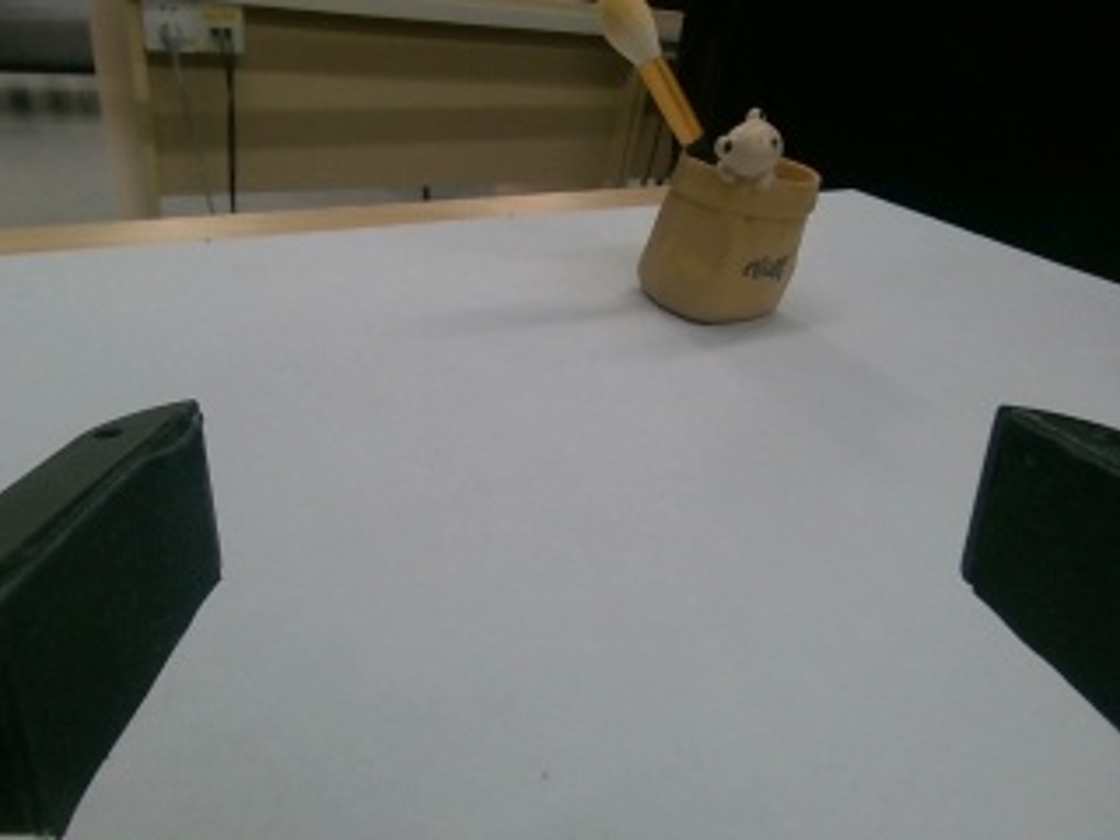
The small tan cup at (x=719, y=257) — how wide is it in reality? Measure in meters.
0.078 meters.
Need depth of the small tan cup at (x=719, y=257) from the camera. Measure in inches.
15.2 inches.
